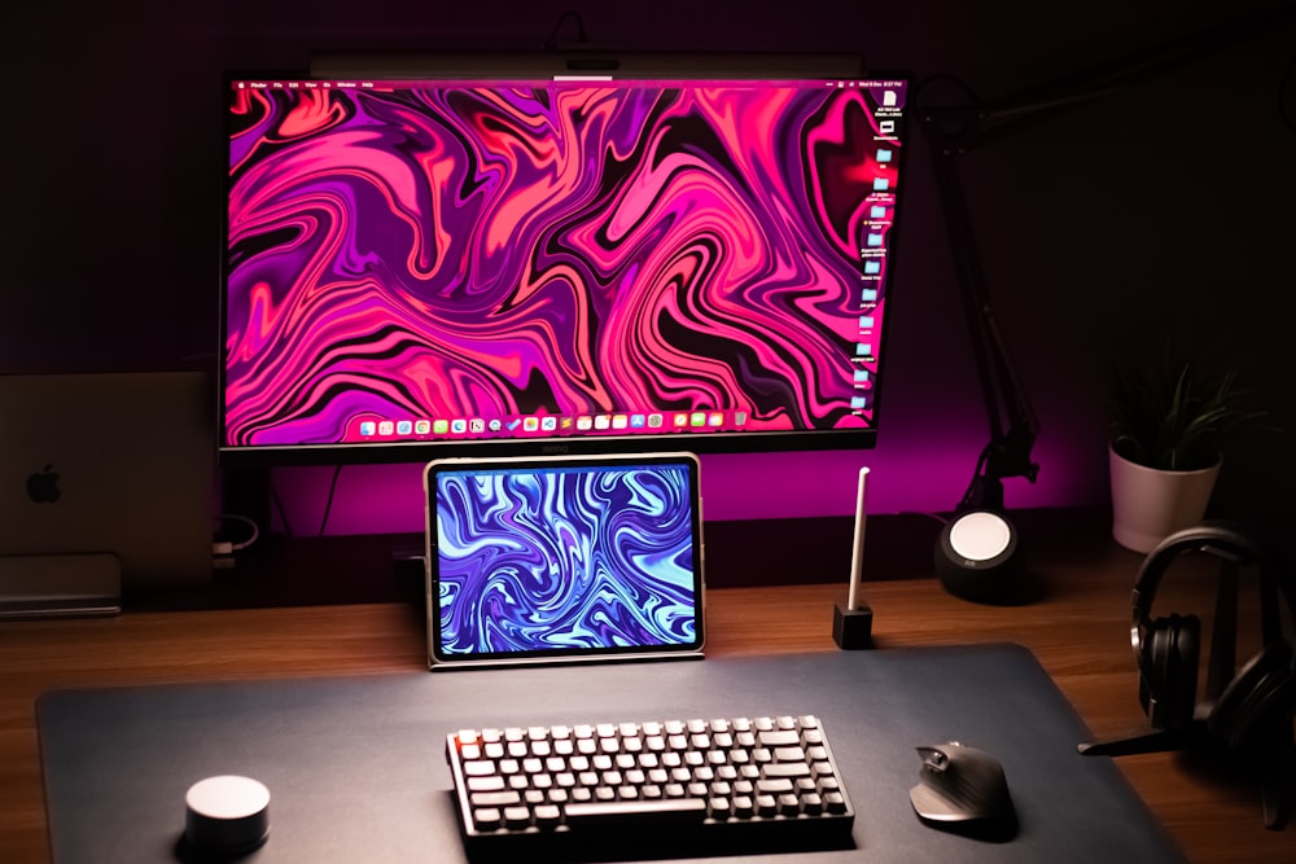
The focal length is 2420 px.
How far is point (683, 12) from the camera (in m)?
2.417
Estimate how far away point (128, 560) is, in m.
2.308
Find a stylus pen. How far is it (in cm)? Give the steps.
Location: (857, 543)
Endpoints: (852, 609), (863, 468)
Size in pixels = √((863 - 852)² + (609 - 468)²) = 141 px
Real size ≈ 13.3 cm
Depth = focal length · real size / size in pixels = 2420 · 13.3 / 141 = 228.3 cm
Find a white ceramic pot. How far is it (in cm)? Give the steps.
Location: (1156, 501)
Endpoints: (1112, 512), (1213, 487)
Size in pixels = √((1213 - 1112)² + (512 - 487)²) = 104 px
Real size ≈ 10.7 cm
Depth = focal length · real size / size in pixels = 2420 · 10.7 / 104 = 249.0 cm
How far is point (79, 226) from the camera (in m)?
2.382
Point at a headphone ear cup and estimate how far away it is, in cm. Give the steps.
Location: (1170, 671)
Endpoints: (1165, 728), (1177, 615)
Size in pixels = √((1177 - 1165)² + (728 - 615)²) = 114 px
Real size ≈ 9.9 cm
Depth = focal length · real size / size in pixels = 2420 · 9.9 / 114 = 210.2 cm
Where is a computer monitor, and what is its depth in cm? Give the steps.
Location: (556, 258)
Endpoints: (224, 279), (893, 237)
Size in pixels = √((893 - 224)² + (279 - 237)²) = 670 px
Real size ≈ 62.8 cm
Depth = focal length · real size / size in pixels = 2420 · 62.8 / 670 = 226.8 cm
